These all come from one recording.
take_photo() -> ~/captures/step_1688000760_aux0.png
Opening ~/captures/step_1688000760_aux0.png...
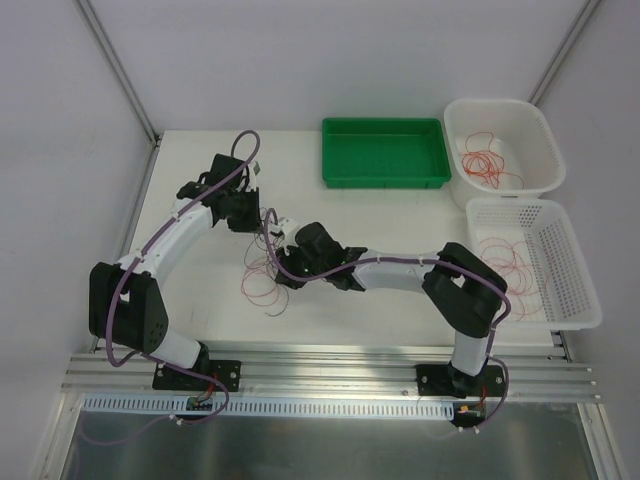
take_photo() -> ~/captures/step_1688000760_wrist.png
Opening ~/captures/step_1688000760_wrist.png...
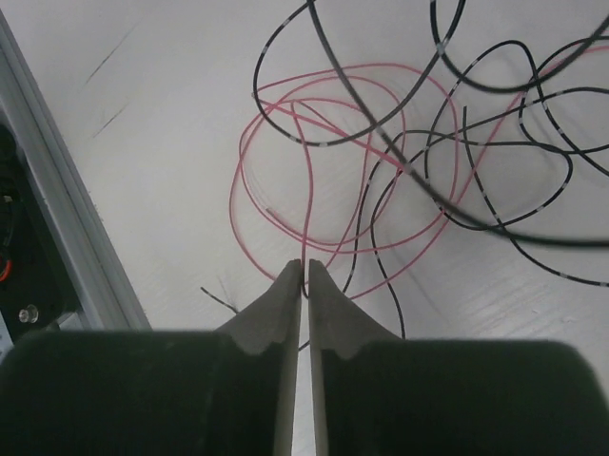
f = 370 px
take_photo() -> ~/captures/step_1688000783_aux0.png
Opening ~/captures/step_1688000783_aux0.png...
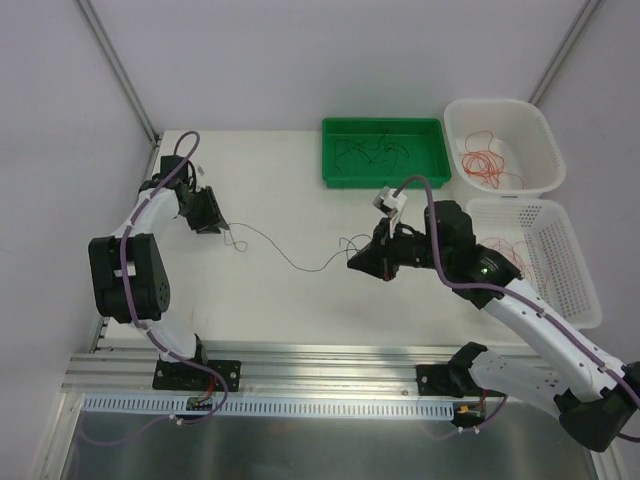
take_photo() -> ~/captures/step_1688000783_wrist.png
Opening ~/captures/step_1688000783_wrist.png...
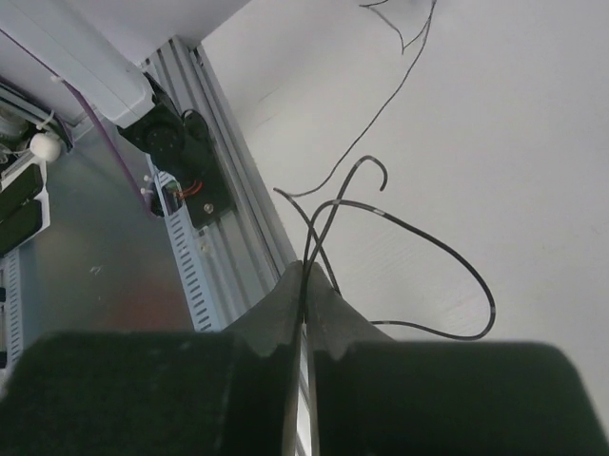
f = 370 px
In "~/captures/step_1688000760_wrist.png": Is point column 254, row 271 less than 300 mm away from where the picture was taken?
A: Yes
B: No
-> A: Yes
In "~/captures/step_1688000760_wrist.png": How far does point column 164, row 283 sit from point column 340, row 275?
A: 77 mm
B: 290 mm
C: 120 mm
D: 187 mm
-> C: 120 mm
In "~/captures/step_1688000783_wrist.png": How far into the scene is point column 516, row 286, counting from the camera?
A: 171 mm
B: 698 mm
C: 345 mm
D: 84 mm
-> C: 345 mm
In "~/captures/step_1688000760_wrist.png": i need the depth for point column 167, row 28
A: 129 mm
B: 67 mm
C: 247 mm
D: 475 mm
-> C: 247 mm
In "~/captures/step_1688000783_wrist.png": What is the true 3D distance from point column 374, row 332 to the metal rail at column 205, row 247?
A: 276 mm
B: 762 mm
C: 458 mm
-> C: 458 mm
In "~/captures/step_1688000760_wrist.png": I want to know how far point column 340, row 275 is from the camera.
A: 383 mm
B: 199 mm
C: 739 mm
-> B: 199 mm
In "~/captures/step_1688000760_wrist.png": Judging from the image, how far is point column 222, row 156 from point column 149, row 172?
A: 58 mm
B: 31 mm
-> A: 58 mm
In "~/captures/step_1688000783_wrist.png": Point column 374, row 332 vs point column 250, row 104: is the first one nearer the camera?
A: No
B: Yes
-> B: Yes
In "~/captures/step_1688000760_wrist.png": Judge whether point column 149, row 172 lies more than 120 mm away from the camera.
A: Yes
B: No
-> A: Yes
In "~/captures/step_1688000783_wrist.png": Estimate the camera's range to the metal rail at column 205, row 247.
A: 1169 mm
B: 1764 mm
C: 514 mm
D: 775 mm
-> C: 514 mm
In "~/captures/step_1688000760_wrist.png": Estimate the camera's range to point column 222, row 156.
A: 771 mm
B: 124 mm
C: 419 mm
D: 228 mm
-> D: 228 mm
